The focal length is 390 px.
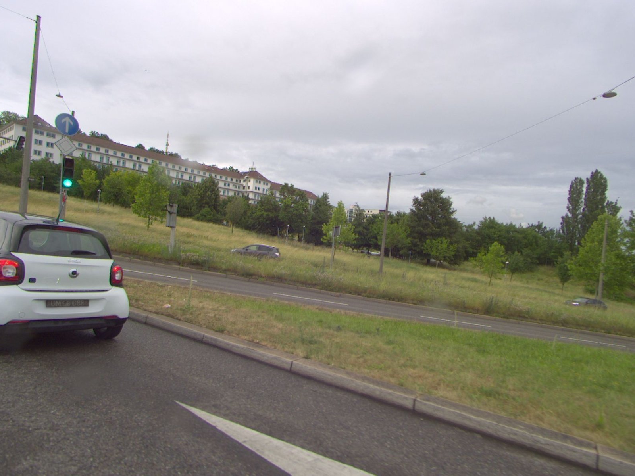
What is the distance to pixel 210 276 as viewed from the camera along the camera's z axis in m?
18.1

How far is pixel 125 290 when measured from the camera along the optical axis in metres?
5.16

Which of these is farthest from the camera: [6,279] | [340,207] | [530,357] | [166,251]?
[340,207]

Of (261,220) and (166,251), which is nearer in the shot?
(166,251)

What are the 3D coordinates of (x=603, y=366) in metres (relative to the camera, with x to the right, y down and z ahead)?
(5.95, 2.57, 8.20)

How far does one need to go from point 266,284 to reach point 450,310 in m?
9.19

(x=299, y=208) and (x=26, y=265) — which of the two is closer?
(x=26, y=265)

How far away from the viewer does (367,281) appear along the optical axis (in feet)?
70.0

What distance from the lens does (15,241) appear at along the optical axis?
4.26 metres

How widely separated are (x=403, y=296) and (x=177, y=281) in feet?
36.8

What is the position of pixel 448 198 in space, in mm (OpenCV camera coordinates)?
(25559, -7410, 77021)

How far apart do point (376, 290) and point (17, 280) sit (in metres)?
17.2

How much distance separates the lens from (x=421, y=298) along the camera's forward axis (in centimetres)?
2009

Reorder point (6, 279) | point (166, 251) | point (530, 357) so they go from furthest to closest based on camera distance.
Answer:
1. point (166, 251)
2. point (530, 357)
3. point (6, 279)

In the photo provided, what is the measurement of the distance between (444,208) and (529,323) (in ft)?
189

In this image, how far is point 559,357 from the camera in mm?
8782

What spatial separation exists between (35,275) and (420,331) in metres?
7.97

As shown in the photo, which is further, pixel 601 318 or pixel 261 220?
pixel 261 220

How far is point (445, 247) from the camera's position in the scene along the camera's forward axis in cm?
6672

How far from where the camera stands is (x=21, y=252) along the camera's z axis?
4.20 metres

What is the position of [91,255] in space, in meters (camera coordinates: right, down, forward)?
(-2.77, 0.21, 4.76)

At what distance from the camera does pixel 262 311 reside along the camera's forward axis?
9309mm

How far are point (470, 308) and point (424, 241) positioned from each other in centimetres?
5522
